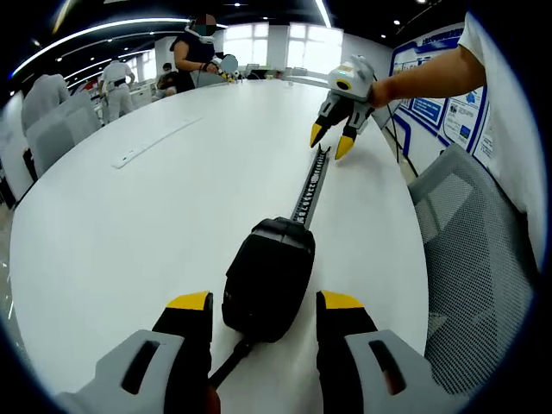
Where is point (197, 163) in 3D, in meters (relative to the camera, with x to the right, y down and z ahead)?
(-0.135, -0.083, 0.299)

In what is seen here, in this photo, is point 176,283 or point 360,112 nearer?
point 176,283

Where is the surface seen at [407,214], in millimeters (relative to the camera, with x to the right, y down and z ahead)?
(232, 7, 251)

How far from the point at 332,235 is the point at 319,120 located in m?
0.234

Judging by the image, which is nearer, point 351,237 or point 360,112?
point 351,237

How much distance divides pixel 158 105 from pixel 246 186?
868 mm

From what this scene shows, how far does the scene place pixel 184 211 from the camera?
8.57 inches

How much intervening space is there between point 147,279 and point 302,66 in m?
5.906

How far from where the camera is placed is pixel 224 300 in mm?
89

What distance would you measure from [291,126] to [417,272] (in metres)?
0.449

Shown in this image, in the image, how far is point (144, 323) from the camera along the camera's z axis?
0.377ft

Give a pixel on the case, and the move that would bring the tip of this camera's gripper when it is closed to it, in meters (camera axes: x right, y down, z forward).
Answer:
(268, 276), offset (-0.005, -0.025, -0.027)

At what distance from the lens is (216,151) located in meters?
0.332

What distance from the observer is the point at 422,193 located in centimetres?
28.8

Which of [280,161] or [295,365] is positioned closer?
[295,365]

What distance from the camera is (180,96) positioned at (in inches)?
32.62

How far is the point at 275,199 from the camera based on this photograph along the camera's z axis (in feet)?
0.811

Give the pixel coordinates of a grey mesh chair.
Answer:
[473, 259]

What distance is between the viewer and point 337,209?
0.802 ft

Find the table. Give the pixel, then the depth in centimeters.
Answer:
[207,138], 37.7 centimeters
